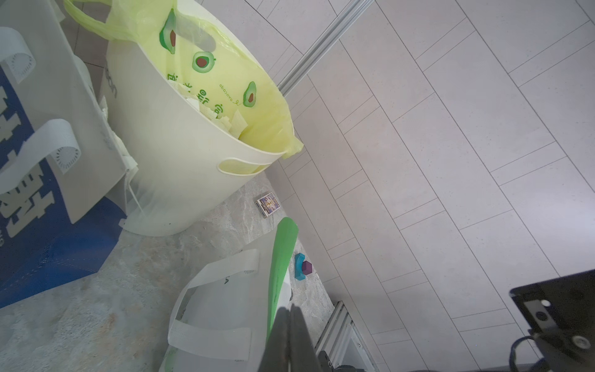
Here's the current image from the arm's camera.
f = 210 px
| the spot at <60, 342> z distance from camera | 26.1 centimeters |
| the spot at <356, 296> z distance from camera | 73.5 centimeters |
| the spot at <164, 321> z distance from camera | 35.2 centimeters |
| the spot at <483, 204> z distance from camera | 52.3 centimeters |
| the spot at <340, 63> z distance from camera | 64.5 centimeters |
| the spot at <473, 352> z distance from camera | 58.1 centimeters |
